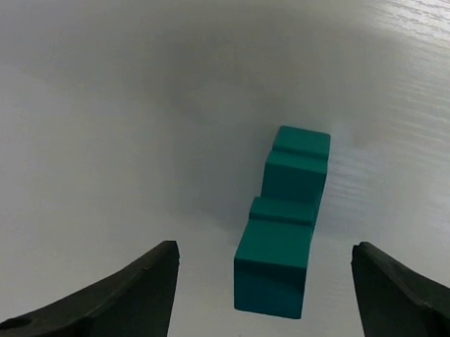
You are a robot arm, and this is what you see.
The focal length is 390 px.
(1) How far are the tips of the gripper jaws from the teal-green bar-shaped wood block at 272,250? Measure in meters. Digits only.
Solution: 0.013
